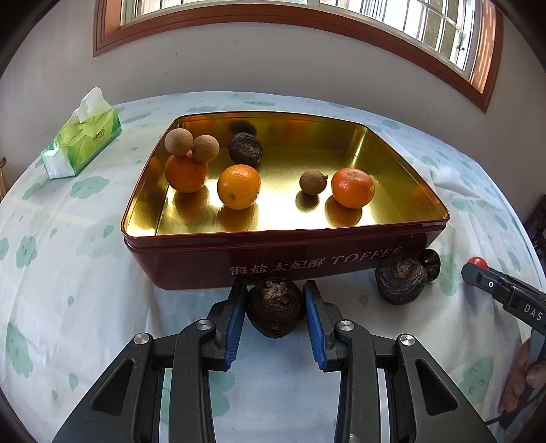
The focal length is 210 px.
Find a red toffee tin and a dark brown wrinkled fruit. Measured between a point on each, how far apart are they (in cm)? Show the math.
Red toffee tin: pixel (191, 259), depth ≈ 9.9 cm
Dark brown wrinkled fruit: pixel (275, 308), depth ≈ 10.4 cm
Difference in the image plane ≈ 5.0 cm
Depth difference = 10.4 - 9.9 = 0.5 cm
Straight-line distance = √(difference in the image plane² + depth difference²) = √(5.0² + 0.5²) = 5.0 cm
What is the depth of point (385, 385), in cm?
9.2
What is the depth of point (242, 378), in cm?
9.4
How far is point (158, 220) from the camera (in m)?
0.156
